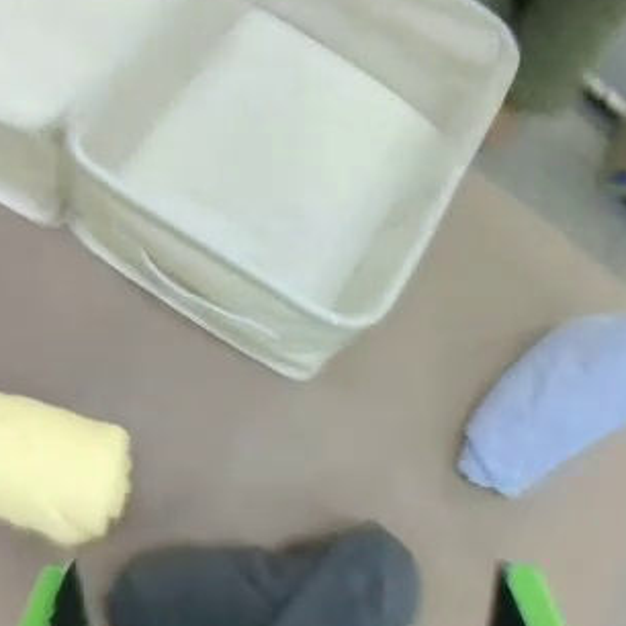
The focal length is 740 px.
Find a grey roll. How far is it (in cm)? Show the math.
Position in the image: (262, 592)
Opposite edges: (104, 613), (420, 578)
Apparent span = sqrt((420 - 104)^2 + (613 - 578)^2) = 318 px
Actual span: about 20.9 cm
Distance from the camera = focal length * actual span / apparent span = 740 * 20.9 / 318 = 48.6 cm
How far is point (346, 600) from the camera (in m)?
0.458
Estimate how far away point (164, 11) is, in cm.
43.9
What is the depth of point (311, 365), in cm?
53.1
